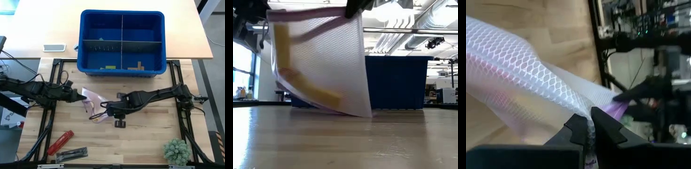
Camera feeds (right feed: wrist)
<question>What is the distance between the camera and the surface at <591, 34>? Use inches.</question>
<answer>It's roughly 26.4 in from the lens.</answer>
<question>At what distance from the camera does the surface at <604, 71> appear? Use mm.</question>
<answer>The camera is 726 mm from the surface at <604, 71>.</answer>
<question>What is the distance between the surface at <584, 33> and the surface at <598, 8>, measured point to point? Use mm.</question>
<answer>Just about 188 mm.</answer>
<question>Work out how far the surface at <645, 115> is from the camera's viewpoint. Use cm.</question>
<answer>26.6 cm or so.</answer>
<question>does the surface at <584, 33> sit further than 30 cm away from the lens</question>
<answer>yes</answer>
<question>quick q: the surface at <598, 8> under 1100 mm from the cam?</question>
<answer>yes</answer>
